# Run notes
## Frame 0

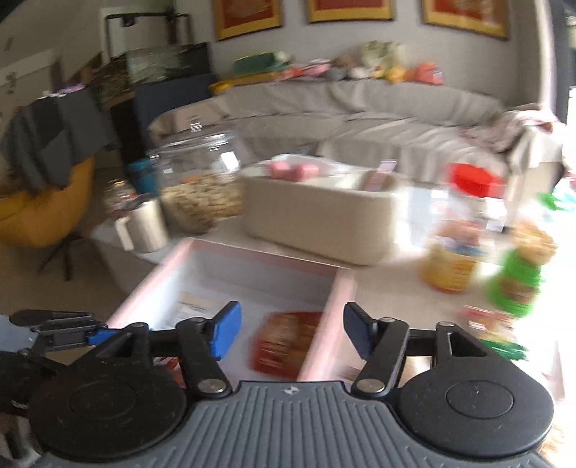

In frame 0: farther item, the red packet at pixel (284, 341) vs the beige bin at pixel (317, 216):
beige bin
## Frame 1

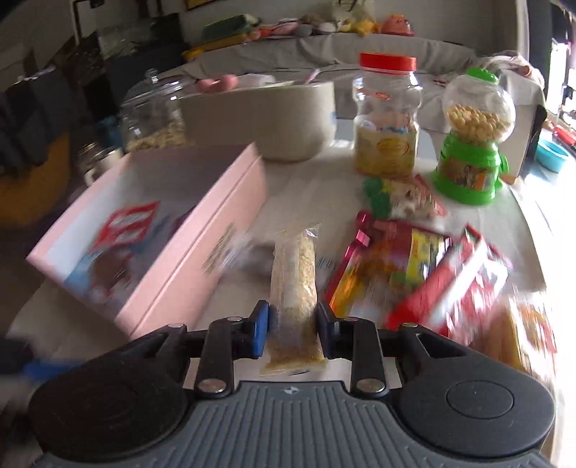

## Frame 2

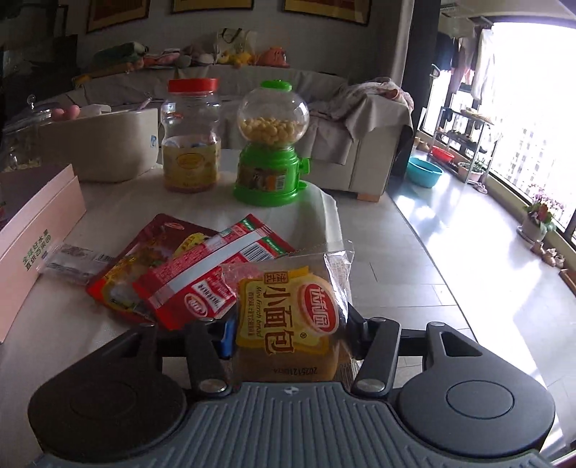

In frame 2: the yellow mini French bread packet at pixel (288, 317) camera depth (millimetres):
104
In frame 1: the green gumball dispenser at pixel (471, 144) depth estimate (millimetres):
225
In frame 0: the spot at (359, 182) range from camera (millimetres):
360
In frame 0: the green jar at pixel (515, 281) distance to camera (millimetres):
241
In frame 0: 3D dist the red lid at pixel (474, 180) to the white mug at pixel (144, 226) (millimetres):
669
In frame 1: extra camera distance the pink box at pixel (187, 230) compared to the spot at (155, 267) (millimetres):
27
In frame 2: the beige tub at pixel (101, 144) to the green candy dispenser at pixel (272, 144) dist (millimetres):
243
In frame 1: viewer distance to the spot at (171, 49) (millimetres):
1739
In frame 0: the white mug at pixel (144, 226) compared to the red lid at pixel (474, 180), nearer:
red lid
